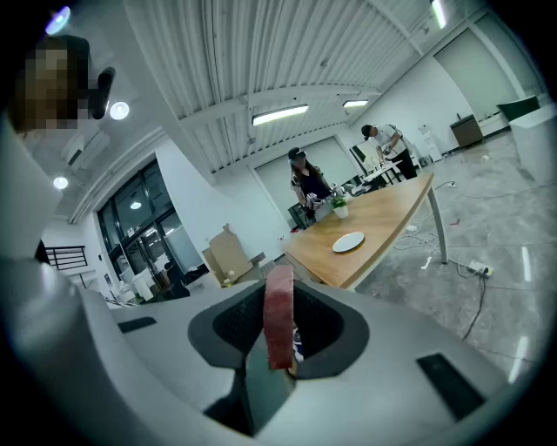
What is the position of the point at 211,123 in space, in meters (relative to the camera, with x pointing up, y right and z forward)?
(1.576, -1.149, 1.727)

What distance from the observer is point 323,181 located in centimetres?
145.0

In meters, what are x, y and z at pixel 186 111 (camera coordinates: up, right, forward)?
(1.518, -1.334, 1.305)

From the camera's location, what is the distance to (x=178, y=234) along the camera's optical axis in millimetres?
3205

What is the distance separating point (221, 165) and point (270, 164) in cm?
135.3

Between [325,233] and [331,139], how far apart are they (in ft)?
15.07

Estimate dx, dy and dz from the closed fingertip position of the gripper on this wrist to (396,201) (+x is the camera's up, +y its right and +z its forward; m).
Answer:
(0.155, 0.676, 0.510)

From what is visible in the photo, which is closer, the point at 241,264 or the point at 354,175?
the point at 241,264

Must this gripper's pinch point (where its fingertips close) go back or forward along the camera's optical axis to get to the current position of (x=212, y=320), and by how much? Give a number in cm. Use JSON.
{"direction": "back", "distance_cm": 5.8}

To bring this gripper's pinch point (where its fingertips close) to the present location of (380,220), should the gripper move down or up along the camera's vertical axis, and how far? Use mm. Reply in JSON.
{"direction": "up", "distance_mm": 45}

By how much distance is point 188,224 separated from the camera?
9.958ft

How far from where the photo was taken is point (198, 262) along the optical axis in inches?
126.81

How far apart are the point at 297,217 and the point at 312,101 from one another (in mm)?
2756

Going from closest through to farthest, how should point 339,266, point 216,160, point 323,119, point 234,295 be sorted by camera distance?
point 234,295 → point 339,266 → point 216,160 → point 323,119

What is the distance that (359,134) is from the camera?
3793mm

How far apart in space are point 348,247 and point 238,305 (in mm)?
562

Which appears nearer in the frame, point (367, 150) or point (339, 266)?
point (339, 266)

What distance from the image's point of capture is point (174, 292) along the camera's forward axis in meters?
2.06

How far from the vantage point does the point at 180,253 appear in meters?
3.16

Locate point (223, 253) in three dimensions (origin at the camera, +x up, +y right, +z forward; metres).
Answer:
(-0.833, -1.423, 3.032)

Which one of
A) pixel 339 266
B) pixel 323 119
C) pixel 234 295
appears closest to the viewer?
pixel 234 295

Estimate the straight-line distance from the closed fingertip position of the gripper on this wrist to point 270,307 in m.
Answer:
0.03

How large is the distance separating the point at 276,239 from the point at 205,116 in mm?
2951

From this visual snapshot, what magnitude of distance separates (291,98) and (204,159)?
221.5 centimetres

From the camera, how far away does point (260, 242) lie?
3.32m

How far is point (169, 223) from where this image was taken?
318.8cm

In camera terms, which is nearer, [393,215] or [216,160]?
[393,215]
